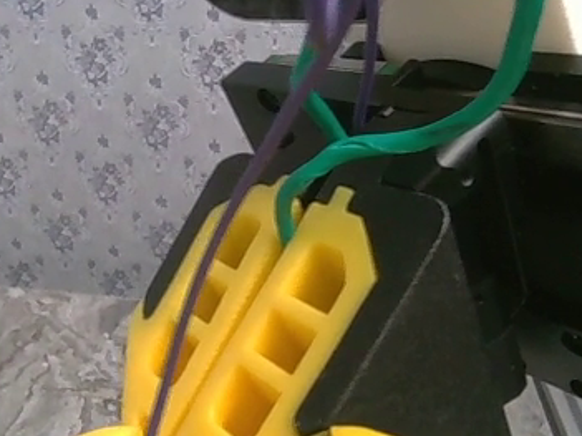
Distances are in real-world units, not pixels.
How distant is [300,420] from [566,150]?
6.1cm

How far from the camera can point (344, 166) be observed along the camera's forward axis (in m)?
0.113

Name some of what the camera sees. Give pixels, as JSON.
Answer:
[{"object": "green cable", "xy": [519, 20]}]

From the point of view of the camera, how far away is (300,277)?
0.354ft

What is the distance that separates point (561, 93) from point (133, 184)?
0.602 meters

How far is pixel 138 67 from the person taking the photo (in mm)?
616

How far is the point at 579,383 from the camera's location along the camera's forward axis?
13.3 cm

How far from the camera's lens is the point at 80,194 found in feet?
2.237

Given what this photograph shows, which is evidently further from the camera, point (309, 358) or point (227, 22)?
point (227, 22)

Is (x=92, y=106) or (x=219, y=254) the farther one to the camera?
(x=92, y=106)

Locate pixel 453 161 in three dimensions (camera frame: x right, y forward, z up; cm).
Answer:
(2.5, 10.4, 0.9)

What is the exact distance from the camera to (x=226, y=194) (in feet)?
0.418

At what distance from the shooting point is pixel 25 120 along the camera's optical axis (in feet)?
2.120

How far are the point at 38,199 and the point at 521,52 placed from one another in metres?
0.678

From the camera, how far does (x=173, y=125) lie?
64.1 cm

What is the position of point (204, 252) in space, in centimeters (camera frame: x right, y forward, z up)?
(-1.6, 11.8, -0.6)

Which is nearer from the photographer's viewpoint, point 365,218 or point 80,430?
point 365,218

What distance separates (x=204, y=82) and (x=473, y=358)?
0.545m
